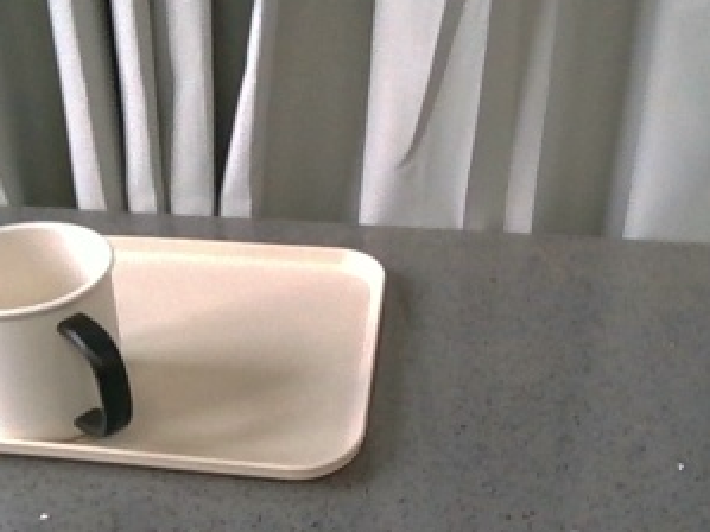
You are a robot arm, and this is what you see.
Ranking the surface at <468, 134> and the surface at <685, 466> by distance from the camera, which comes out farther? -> The surface at <468, 134>
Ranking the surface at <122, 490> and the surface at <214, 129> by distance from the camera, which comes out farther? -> The surface at <214, 129>
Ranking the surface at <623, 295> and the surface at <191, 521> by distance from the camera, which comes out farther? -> The surface at <623, 295>
